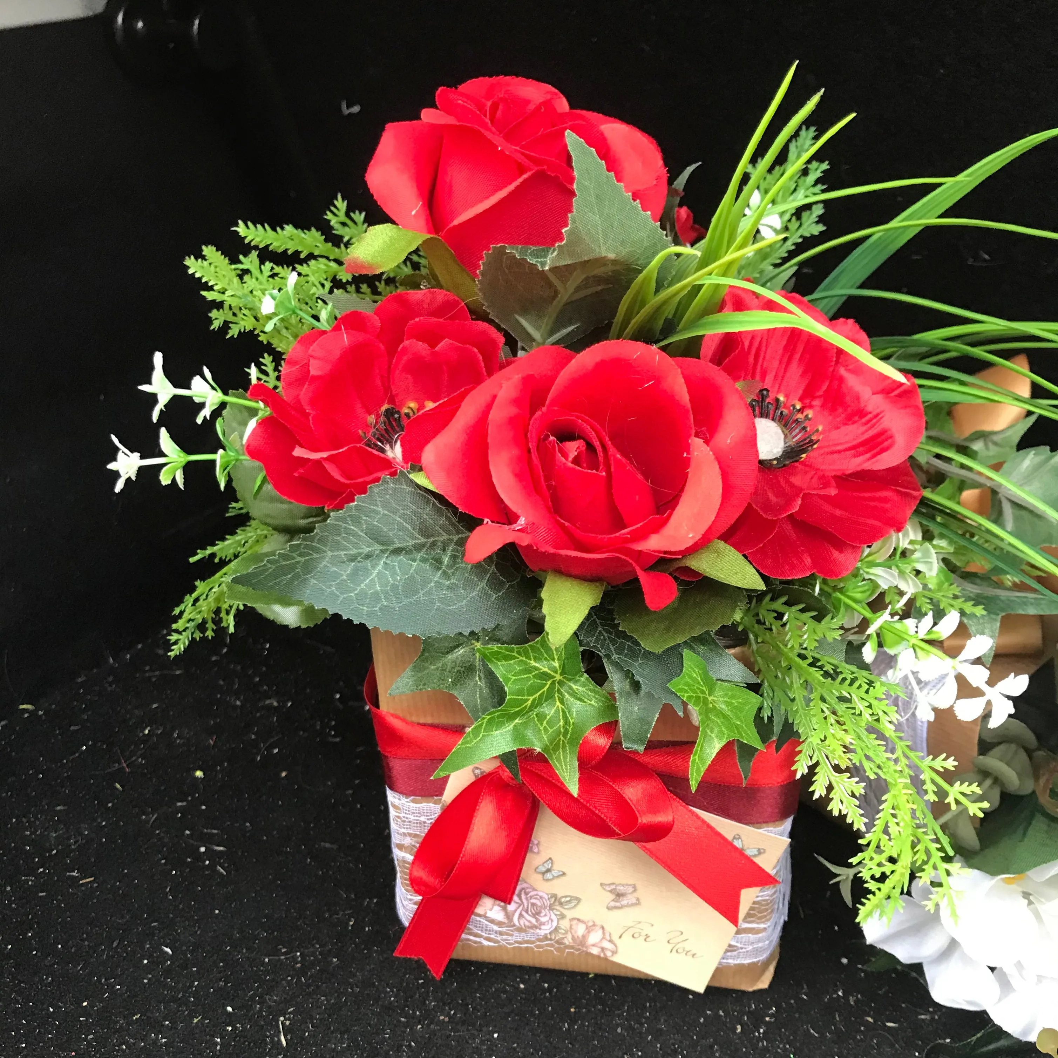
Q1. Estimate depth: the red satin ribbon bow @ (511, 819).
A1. 456 mm.

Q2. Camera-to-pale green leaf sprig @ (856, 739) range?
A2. 407 mm.

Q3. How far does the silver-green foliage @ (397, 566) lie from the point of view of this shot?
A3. 372 mm.

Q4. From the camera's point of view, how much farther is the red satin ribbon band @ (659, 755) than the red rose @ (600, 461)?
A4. 95 mm.

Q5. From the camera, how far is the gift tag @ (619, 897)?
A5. 478 mm.

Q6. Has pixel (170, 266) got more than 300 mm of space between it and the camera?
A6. Yes.

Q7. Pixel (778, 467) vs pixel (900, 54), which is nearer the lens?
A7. Pixel (778, 467).

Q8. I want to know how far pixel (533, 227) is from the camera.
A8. 387 mm.

